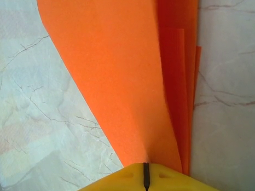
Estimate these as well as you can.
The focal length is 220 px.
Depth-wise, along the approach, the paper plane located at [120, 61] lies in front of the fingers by 0.011 meters.
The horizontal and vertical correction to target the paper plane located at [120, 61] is 0.011 meters to the left and 0.048 meters up.
